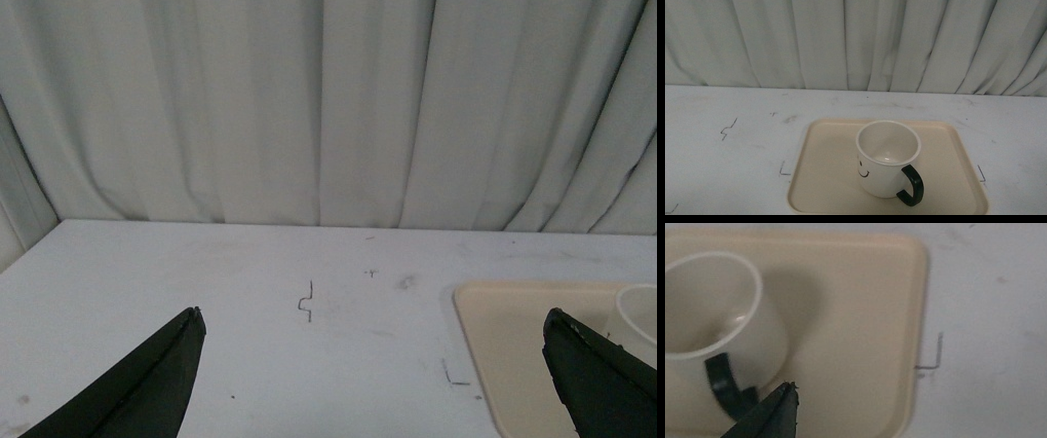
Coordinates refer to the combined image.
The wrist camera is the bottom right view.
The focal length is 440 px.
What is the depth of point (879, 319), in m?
0.406
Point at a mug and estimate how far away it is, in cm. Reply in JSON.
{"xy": [713, 320], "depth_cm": 39.8}
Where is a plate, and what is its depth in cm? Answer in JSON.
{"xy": [868, 337], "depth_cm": 39.4}
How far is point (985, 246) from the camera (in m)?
0.459
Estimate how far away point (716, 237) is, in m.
0.476
